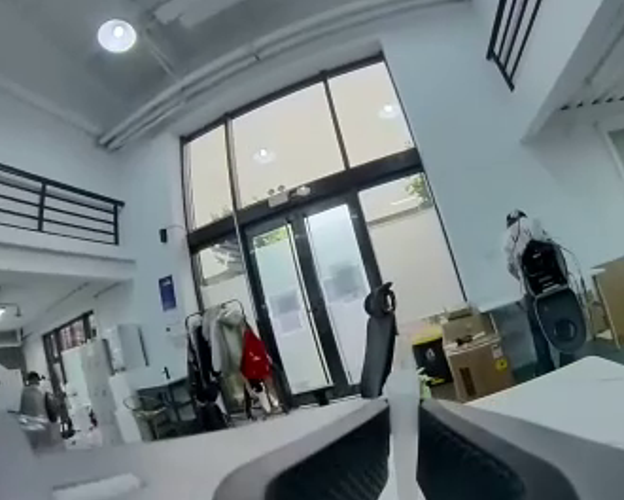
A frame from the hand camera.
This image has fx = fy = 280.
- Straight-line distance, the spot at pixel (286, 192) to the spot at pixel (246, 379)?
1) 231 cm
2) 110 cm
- 1
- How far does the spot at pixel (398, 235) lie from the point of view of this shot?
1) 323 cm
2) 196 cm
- 1
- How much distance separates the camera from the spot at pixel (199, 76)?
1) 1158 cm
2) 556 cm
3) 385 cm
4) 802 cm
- 3
